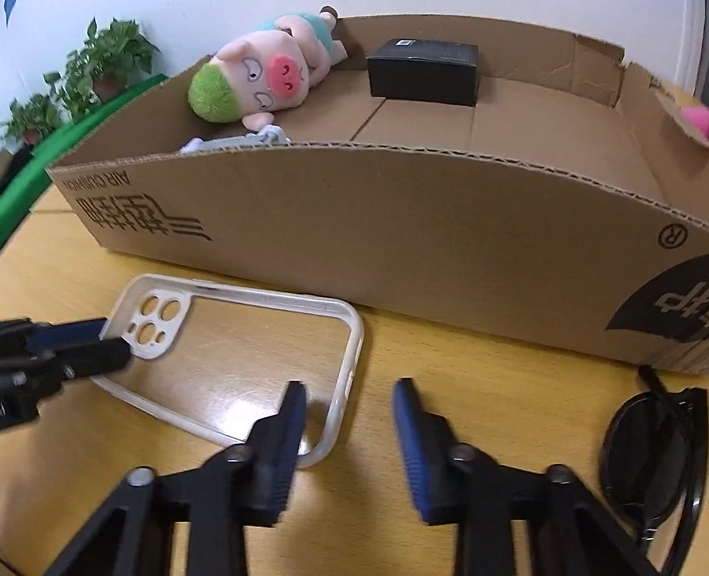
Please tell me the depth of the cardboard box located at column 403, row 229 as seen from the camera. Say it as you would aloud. one hundred millimetres
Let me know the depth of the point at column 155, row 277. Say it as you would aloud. one hundred eighty-five millimetres
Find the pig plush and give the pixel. column 263, row 76
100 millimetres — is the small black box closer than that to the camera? no
